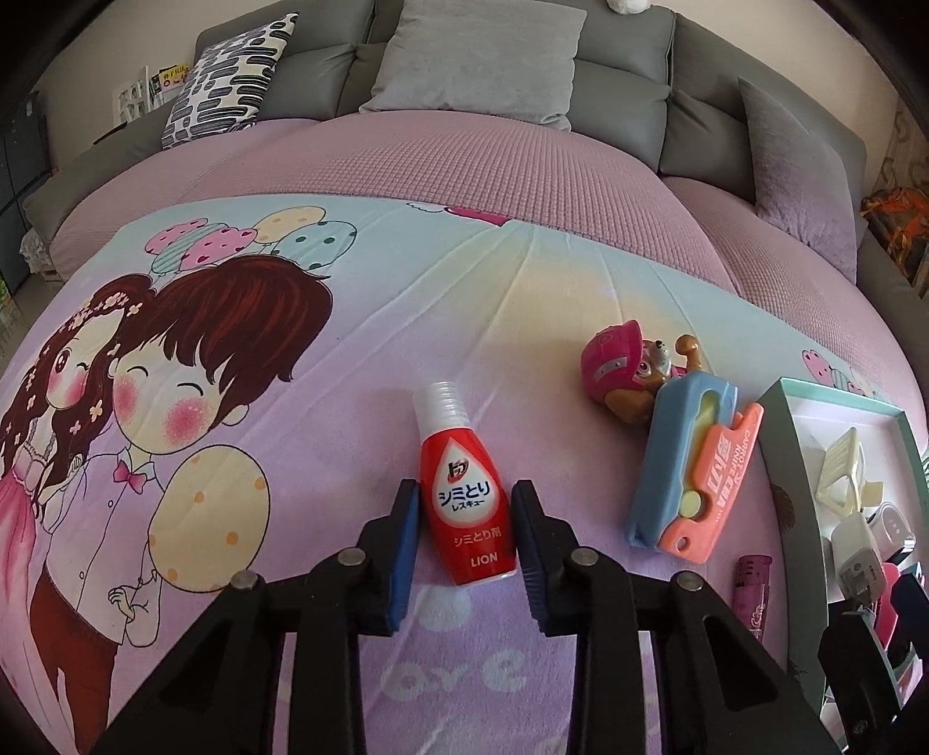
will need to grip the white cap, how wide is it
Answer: About 1.8 centimetres
